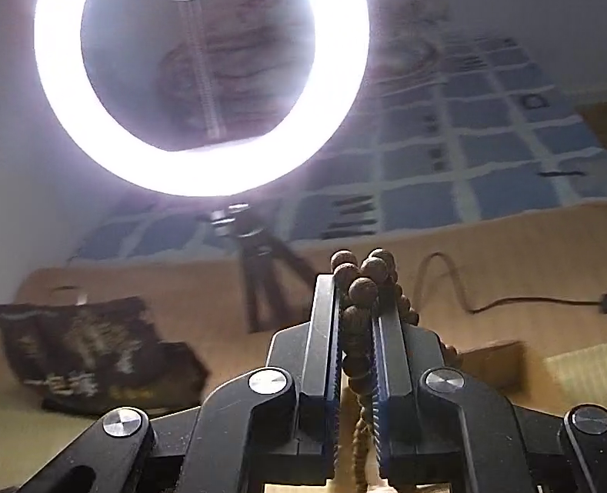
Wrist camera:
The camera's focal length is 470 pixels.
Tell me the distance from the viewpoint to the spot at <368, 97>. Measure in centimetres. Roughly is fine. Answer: approximately 113 cm
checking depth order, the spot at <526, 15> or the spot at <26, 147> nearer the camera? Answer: the spot at <26, 147>
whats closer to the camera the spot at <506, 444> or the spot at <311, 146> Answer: the spot at <506, 444>
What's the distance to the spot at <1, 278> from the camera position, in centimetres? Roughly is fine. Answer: approximately 70 cm
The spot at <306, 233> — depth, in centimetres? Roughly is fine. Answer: approximately 72 cm
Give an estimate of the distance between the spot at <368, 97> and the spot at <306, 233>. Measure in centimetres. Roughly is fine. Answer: approximately 56 cm
